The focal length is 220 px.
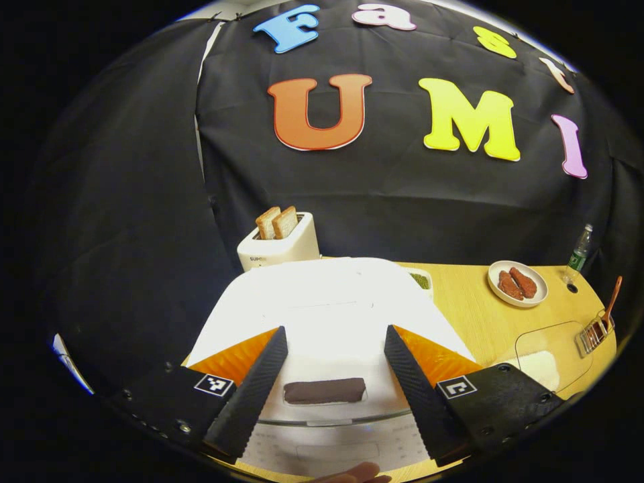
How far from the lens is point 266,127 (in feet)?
1.854

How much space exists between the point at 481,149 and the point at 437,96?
232 mm

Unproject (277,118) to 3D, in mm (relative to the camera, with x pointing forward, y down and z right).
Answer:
(549, -428, -149)

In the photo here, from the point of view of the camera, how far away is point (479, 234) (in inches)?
22.27

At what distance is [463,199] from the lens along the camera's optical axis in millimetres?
540

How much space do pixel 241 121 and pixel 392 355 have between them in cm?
75.4

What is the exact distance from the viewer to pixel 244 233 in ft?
2.410

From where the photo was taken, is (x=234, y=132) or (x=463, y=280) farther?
(x=234, y=132)

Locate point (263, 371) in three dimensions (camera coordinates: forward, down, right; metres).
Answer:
(0.098, 0.083, -0.036)

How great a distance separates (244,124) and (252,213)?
34.6cm

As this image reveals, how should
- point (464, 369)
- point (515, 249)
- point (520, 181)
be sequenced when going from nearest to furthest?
1. point (464, 369)
2. point (520, 181)
3. point (515, 249)

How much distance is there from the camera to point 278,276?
277 millimetres

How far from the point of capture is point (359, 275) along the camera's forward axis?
266 mm

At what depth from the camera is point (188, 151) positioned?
53.2cm

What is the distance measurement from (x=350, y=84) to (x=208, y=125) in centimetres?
48.7

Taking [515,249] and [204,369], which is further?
[515,249]

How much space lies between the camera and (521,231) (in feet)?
1.670
